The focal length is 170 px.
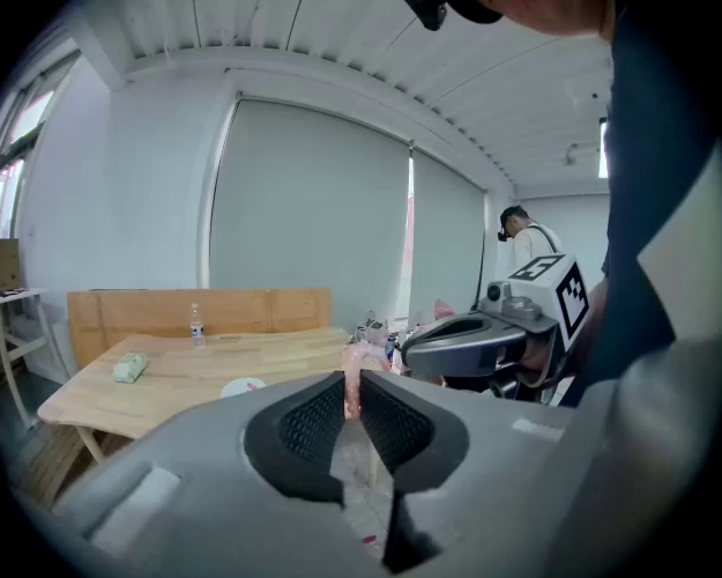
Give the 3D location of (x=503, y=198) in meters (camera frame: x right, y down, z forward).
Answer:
(2.706, -1.709, 2.557)

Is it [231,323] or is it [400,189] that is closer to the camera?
[231,323]

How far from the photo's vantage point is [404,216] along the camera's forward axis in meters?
1.79

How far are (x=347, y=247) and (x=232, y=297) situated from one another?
990mm

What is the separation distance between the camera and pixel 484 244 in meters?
2.70

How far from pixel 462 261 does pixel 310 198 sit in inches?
88.30

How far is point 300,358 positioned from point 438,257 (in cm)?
196.5

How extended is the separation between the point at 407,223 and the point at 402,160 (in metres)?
0.75

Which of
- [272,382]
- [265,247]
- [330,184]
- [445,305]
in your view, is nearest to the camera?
[272,382]

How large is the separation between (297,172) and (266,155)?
29.3 cm

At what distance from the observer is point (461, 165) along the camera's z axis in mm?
2038

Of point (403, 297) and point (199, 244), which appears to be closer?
point (199, 244)

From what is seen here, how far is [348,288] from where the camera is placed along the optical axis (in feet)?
5.22

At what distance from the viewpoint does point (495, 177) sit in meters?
2.31

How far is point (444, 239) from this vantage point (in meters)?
2.11

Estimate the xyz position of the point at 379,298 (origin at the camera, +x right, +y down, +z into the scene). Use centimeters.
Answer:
(19.0, 10.1, 177.9)

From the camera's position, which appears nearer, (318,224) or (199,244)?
(199,244)

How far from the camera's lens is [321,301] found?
1.22 meters

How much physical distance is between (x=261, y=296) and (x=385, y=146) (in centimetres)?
189.7

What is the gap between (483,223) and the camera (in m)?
2.62

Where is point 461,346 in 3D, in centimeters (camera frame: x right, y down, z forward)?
(7.8, 4.4, 12.2)

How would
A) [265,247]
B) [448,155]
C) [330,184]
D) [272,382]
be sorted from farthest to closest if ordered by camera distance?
1. [448,155]
2. [330,184]
3. [265,247]
4. [272,382]

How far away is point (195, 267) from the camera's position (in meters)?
0.82
